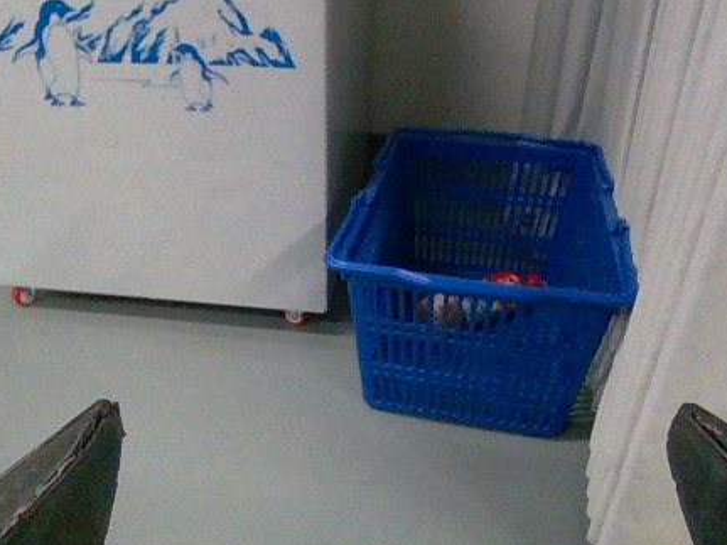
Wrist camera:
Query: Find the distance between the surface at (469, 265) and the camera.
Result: Approx. 108.2 cm.
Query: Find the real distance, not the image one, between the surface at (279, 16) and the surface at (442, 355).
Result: Approx. 43.3 cm.
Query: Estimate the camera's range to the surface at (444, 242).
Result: Approx. 107.3 cm.
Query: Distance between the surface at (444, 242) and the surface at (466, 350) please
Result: Approx. 30.8 cm.
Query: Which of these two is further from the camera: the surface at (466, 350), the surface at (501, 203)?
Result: The surface at (501, 203).
